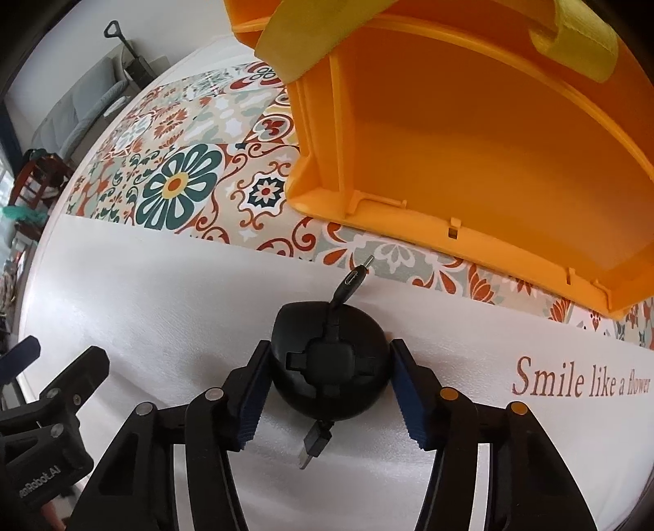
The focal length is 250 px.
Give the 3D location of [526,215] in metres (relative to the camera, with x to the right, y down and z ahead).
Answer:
(0.096, -0.033, 0.094)

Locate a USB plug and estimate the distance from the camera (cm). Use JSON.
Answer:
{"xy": [312, 442], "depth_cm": 9.9}

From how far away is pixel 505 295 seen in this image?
0.423 ft

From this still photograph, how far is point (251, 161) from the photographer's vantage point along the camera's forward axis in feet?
0.57

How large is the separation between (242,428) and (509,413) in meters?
0.09

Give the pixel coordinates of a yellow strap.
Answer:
(302,36)

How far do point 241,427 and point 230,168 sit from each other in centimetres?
18.0

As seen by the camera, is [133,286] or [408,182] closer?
[408,182]

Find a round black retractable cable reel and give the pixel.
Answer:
(327, 392)

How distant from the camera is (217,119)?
202mm

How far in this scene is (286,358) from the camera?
0.337 feet

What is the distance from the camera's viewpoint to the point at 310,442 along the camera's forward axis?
101 millimetres

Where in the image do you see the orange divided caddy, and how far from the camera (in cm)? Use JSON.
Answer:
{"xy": [408, 220], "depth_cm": 12.9}

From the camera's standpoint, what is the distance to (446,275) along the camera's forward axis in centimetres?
13.6

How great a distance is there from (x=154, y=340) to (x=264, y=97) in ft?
0.82

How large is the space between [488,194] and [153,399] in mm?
224

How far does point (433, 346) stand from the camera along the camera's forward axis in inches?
4.89

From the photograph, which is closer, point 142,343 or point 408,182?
point 408,182

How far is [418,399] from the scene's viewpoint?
0.08m

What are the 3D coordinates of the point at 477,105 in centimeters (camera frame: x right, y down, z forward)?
(4.7, -5.6, 5.6)
